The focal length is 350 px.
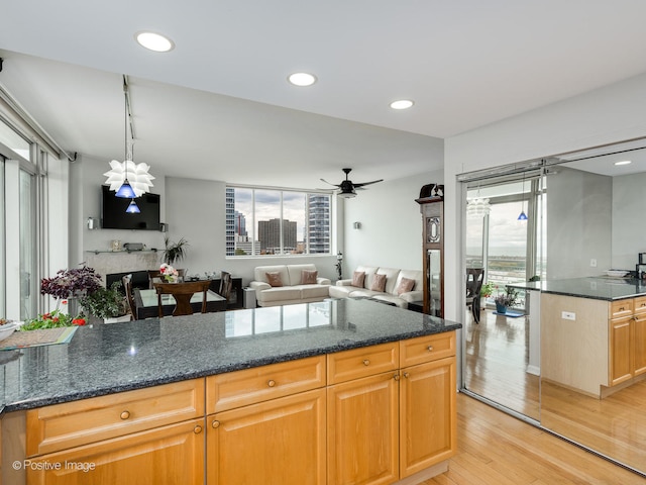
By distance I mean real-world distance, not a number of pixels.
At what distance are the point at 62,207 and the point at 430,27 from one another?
210 inches

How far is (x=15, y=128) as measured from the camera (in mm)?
3506

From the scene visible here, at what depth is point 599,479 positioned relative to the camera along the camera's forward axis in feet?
6.89

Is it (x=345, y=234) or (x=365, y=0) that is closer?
(x=365, y=0)

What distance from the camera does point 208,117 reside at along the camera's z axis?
3.54 meters

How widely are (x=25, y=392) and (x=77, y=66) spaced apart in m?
2.34

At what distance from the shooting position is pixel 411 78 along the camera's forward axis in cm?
217

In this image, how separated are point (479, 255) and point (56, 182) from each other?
5.45 meters

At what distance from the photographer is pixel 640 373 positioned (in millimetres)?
2621

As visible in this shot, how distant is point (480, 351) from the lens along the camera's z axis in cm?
326

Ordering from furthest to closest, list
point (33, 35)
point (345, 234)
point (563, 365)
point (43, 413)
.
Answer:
point (345, 234), point (563, 365), point (33, 35), point (43, 413)

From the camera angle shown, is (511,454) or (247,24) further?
(511,454)

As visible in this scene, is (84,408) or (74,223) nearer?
(84,408)

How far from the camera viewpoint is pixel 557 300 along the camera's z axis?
2.84 metres

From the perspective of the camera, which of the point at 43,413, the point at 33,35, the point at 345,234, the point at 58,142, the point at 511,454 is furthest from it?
the point at 345,234

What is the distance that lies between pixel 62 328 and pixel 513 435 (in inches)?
119

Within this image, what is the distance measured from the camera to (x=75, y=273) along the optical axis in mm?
2584

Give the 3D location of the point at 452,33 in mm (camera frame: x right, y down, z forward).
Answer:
(627, -1008, 1713)

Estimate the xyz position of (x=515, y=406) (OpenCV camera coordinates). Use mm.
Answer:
(1591, 1357, 2930)

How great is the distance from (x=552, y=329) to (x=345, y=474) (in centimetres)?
212

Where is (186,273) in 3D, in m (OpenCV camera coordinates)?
(-2.71, 0.61, 7.01)

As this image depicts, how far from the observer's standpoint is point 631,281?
240cm

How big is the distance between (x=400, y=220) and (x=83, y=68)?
224 inches
